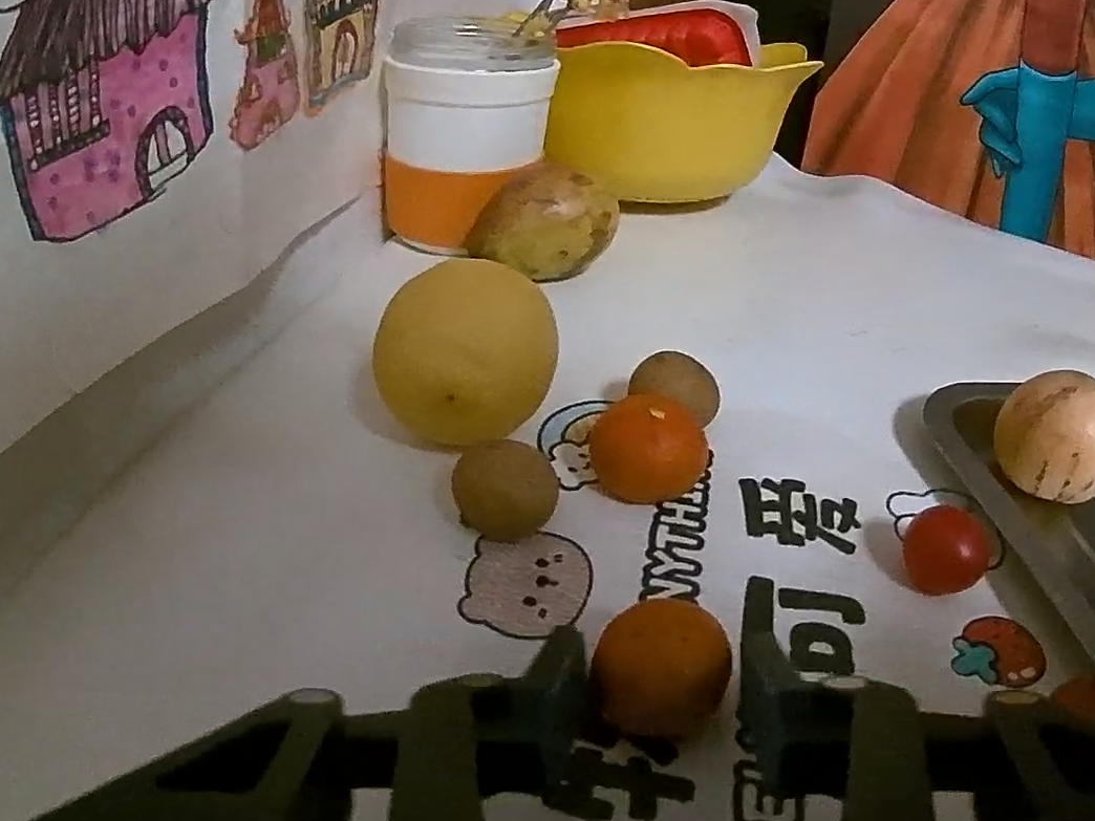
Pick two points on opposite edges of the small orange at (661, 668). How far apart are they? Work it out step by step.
Real size ~ 2.9 cm
Edge pixels: (652, 738), (671, 597)
Size in the image = sqrt((671 - 652)**2 + (738 - 597)**2) = 142 px
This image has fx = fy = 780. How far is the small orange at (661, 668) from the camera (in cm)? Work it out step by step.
Distance = focal length * real size / size in the image = 780 * 2.9 / 142 = 15.9 cm
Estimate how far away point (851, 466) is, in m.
0.256
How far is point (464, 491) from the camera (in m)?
0.196
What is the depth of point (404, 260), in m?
0.342
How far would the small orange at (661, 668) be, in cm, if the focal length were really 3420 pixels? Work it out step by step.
Distance = focal length * real size / size in the image = 3420 * 2.9 / 142 = 69.8 cm
